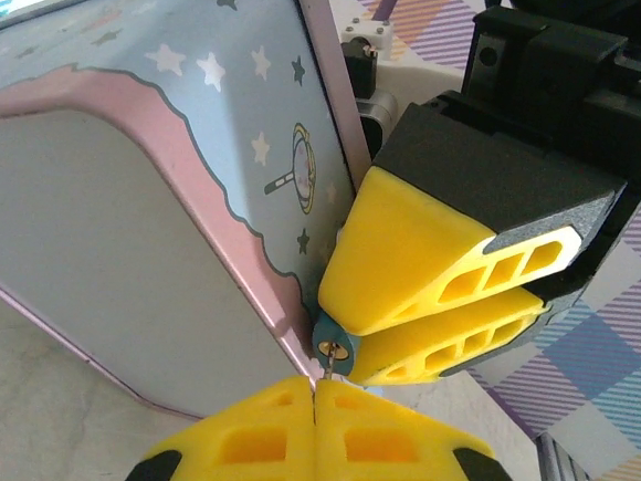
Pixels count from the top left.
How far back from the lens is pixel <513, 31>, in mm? 124 mm.
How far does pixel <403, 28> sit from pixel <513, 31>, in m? 0.567 m.
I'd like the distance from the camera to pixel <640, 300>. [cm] 55.7 cm.
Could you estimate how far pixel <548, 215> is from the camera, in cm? 9.4 cm.
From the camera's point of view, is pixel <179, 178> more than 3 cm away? Yep.
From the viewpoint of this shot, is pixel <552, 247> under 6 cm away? Nope.
